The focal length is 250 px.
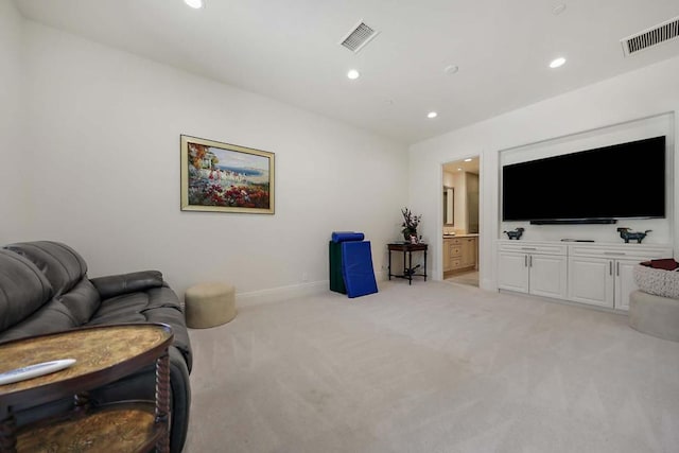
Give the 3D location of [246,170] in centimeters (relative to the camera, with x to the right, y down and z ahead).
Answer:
(-125, -76, 340)

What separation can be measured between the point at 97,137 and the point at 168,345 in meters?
2.81

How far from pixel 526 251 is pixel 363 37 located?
3.61 metres

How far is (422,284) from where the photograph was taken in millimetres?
4637

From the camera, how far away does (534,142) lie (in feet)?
12.4

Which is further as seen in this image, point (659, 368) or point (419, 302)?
point (419, 302)

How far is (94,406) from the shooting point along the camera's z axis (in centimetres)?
89

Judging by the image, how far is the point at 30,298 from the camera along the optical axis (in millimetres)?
1179

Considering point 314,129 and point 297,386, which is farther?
point 314,129

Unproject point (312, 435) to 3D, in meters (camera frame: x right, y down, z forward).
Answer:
(-0.14, 1.06, 1.28)

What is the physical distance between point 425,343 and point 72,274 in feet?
9.28

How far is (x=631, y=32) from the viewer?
2381 mm

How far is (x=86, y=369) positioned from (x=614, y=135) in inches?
201

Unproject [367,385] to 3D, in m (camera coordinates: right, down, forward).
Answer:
(0.19, 1.06, 1.67)

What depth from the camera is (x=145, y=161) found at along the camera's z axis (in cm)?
275

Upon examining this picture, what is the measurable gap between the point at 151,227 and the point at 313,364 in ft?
7.58

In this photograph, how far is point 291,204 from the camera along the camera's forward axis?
3.83 m

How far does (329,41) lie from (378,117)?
6.26ft

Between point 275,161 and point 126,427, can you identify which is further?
point 275,161

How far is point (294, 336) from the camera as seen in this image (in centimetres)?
243

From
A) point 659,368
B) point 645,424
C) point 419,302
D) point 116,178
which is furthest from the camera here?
point 419,302

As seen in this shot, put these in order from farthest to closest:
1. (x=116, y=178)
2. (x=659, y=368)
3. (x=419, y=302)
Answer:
(x=419, y=302), (x=116, y=178), (x=659, y=368)

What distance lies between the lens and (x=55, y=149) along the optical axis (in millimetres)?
2342
